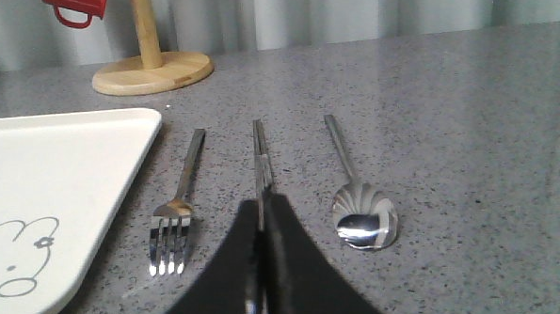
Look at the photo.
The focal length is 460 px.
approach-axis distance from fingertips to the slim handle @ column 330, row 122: 28 cm
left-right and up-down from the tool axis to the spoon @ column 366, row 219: right 6 cm and down 8 cm
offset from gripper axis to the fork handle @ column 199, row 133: left 6 cm and down 10 cm
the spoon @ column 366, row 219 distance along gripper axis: 13 cm
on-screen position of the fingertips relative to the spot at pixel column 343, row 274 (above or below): above
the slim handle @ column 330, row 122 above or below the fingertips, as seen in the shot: above
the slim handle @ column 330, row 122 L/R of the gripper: right
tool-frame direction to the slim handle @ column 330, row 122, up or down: down
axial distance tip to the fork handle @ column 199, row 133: 28 cm
